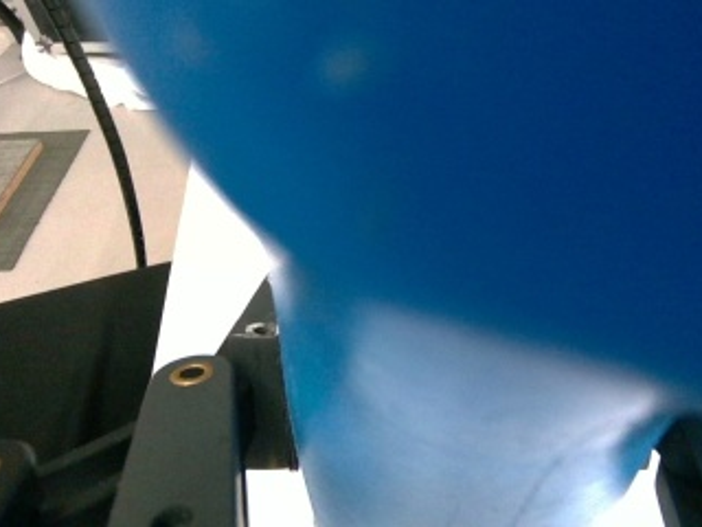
pixel (156,273) behind pixel (189,200) (depth) (meters) ... 0.15
camera-to-bottle @ (534,198) distance (meters) ... 0.04
pixel (678,214) z distance from camera (meters) ... 0.04
